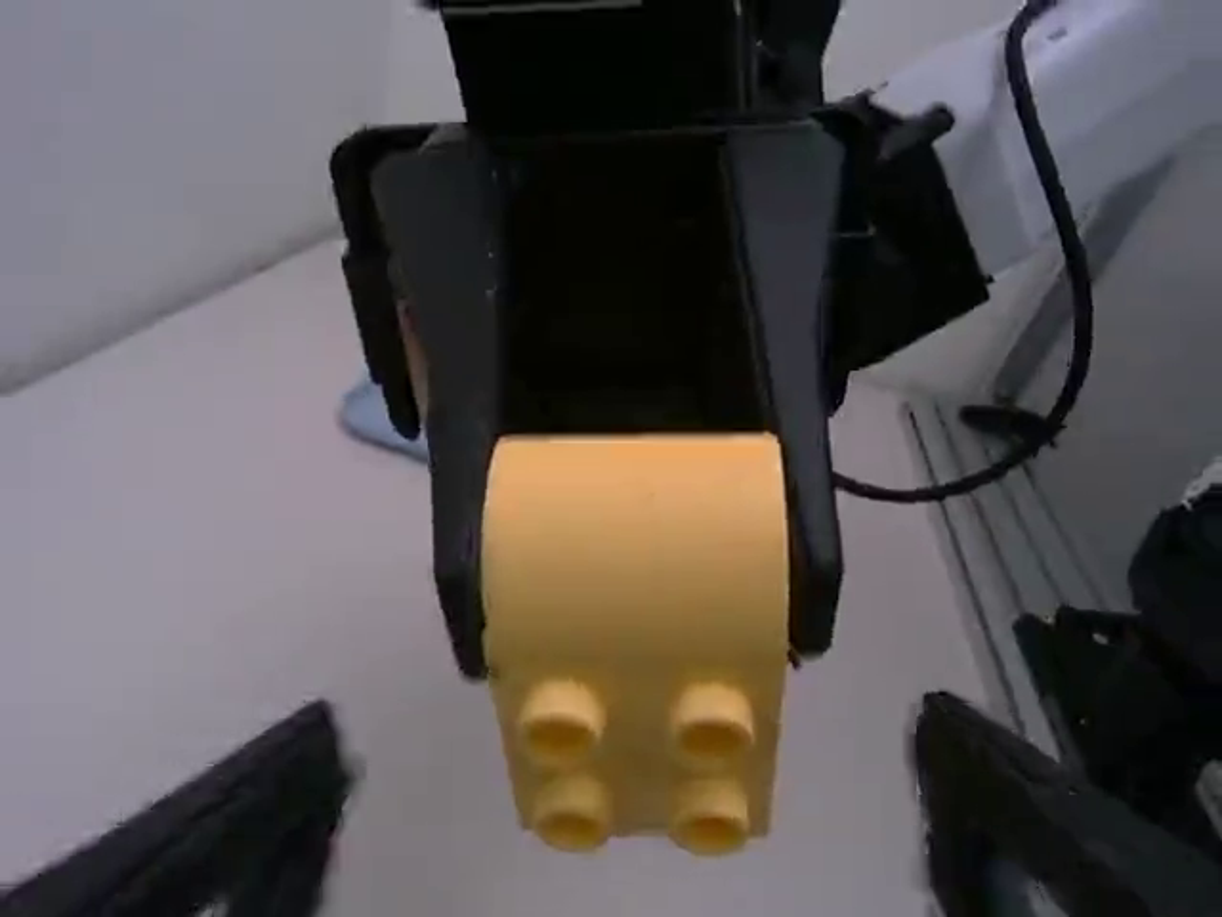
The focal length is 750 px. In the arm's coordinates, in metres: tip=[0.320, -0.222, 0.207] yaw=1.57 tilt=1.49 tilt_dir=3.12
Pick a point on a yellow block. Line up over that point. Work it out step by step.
Yellow block: at (636, 554)
Where the gripper would land: (631, 736)
Offset right in the picture ≈ -0.008 m
Offset up in the picture ≈ -0.007 m, after correcting for the viewing angle (in raw pixels, the point is above the landing spot)
Picture right, in the arm's axes = (cos(yaw), sin(yaw)) = (cos(1.57), sin(1.57)) = (0.001, 1.000)
Picture up, in the arm's axes = (-sin(yaw), cos(yaw)) = (-1.000, 0.001)
Move = offset right * picture right + offset up * picture up = -0.008 * (0.001, 1.000) + (-0.007) * (-1.000, 0.001) = (0.007, -0.008) m
Target = tip + move = (0.320, -0.222) + (0.007, -0.008) = (0.327, -0.230) m
Distance to move = sqrt(0.007^2 + (-0.008)^2) = 0.011 m
Already lined up (within 0.02 m)? 0.011 < 0.02, so yes
